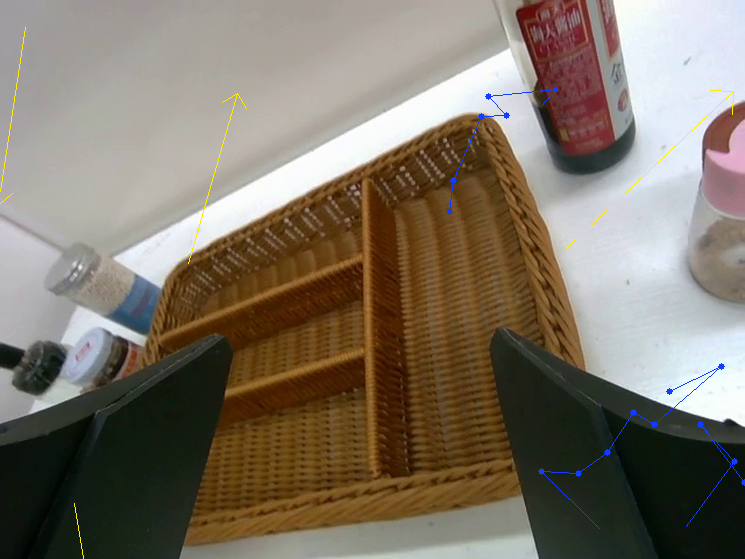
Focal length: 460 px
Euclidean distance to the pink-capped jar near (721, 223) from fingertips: 201 millimetres
